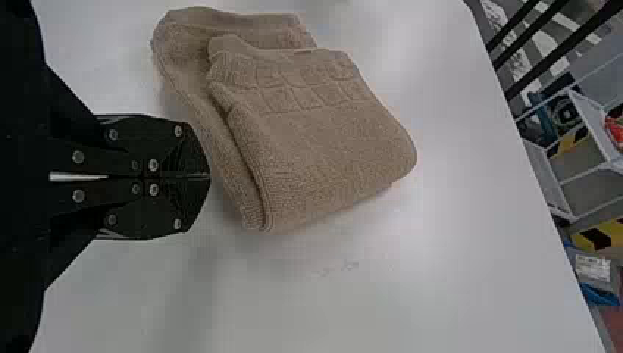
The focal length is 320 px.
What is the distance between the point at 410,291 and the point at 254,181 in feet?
0.507

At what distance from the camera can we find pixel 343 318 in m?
0.225

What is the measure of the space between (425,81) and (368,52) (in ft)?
0.310

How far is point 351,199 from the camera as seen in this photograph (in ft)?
0.878

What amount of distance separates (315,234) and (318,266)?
2.6cm

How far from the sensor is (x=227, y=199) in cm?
24.1

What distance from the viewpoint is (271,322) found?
0.205m

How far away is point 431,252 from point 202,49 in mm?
279

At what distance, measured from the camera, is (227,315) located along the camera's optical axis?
19.8 cm

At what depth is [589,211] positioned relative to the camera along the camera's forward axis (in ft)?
5.809

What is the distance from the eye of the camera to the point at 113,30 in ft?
0.936

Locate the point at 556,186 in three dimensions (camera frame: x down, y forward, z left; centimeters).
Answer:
(6.7, 194.1, -147.3)

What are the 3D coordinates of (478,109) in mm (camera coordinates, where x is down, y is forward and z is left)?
(-98, 475, -242)

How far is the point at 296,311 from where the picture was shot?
0.215 metres

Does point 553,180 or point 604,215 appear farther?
point 553,180

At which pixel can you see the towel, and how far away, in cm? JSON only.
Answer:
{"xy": [316, 133], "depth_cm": 27.7}

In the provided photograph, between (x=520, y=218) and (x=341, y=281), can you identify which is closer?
(x=341, y=281)

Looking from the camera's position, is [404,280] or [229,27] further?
[229,27]
